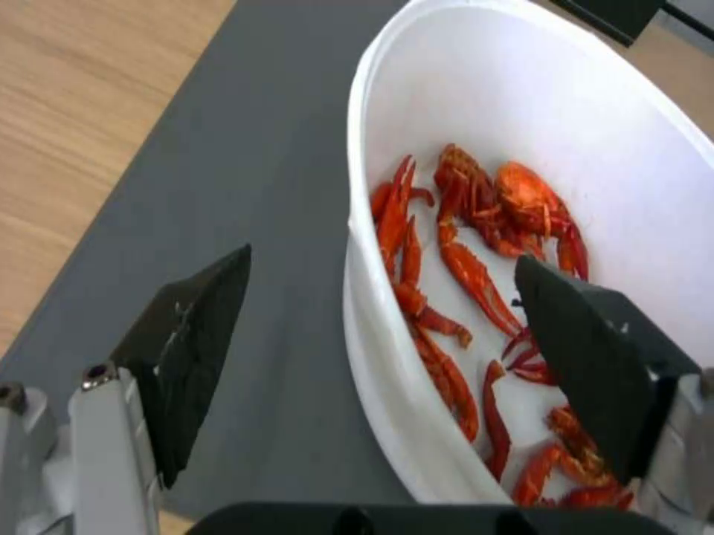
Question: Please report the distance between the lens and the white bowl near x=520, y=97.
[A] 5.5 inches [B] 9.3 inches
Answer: [B] 9.3 inches

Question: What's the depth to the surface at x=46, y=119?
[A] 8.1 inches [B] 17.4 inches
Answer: [A] 8.1 inches

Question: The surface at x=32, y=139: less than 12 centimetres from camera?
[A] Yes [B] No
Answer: [B] No

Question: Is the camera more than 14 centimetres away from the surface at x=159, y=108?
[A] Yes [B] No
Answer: [A] Yes

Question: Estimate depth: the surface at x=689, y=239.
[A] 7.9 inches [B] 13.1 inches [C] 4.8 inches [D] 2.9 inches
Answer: [A] 7.9 inches

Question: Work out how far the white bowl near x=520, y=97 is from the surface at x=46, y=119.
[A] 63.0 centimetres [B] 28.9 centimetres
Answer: [B] 28.9 centimetres

